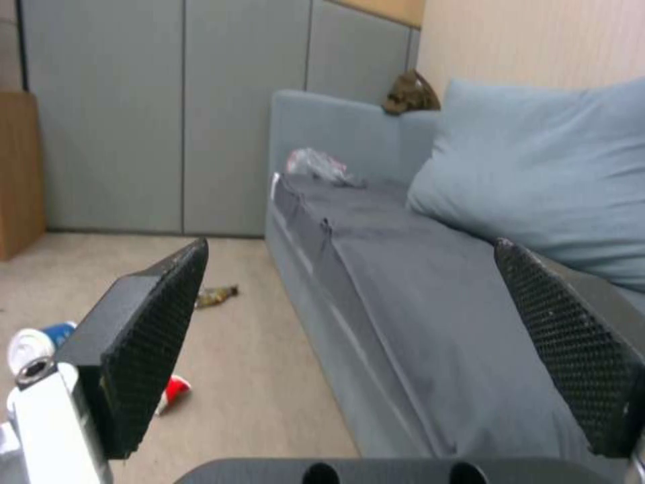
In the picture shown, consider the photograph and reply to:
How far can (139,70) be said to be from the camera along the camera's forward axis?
1.359 metres

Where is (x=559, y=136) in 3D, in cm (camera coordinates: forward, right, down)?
(85.4, 62.2, -20.7)

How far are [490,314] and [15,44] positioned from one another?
1693mm

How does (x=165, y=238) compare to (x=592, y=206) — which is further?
(x=165, y=238)

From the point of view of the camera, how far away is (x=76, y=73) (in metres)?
1.294

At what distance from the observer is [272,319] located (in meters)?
0.989

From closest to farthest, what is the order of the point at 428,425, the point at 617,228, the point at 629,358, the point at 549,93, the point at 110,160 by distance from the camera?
the point at 629,358 → the point at 428,425 → the point at 617,228 → the point at 549,93 → the point at 110,160

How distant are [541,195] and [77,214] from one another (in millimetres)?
1719

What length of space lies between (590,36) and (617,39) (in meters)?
0.073

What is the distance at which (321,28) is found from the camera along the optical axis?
5.087 ft

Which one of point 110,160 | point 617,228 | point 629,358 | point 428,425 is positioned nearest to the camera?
point 629,358

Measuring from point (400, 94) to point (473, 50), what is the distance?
0.349 meters

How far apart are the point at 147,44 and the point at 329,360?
125.0cm

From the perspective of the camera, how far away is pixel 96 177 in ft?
4.598

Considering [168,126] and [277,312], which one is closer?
[277,312]

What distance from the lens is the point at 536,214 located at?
0.804 metres

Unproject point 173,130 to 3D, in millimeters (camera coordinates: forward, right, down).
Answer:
(1452, -663, -369)

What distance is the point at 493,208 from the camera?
87.0 centimetres

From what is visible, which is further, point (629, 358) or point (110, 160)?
point (110, 160)

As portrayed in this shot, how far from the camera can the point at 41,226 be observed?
51.31 inches

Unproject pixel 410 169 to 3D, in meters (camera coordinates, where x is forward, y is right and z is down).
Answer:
(1.527, 0.410, -0.249)

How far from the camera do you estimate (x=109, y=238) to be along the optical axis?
1.408 m

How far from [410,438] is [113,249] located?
1.327m
